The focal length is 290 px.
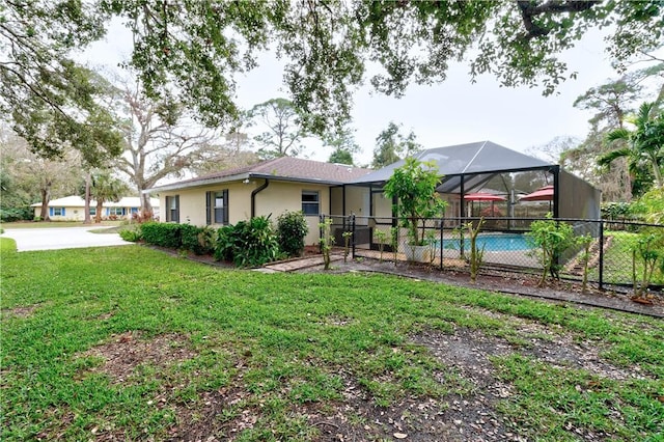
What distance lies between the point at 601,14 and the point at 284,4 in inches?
194

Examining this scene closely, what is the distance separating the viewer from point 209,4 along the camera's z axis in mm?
5359

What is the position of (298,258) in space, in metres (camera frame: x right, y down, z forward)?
(-0.95, 1.07, 8.13)

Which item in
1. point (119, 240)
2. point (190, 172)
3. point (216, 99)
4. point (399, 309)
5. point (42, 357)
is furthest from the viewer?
point (190, 172)

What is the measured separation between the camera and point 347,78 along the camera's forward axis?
20.4 feet

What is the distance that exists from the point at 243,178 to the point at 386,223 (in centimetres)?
482

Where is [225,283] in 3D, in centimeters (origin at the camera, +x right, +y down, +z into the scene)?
(-201, 119, 547)

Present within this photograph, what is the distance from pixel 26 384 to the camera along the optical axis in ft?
7.97

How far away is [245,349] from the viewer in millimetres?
2957

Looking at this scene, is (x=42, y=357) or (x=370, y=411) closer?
(x=370, y=411)

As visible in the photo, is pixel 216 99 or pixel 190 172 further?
pixel 190 172

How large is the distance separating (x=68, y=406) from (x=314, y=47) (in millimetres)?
6390

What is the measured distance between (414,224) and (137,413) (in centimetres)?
604

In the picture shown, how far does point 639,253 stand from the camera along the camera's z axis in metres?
4.16

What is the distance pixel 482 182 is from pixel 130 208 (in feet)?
149

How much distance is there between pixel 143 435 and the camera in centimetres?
189

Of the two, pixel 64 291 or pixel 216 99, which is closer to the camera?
pixel 64 291

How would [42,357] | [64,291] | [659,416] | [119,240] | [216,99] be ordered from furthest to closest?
[119,240] > [216,99] > [64,291] > [42,357] > [659,416]

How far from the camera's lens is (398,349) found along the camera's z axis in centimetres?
294

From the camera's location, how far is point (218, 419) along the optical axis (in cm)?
202

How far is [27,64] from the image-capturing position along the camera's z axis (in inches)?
290

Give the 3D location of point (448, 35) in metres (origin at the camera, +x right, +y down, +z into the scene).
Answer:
(2.05, -3.25, 5.06)

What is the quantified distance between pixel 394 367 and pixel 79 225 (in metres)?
34.5
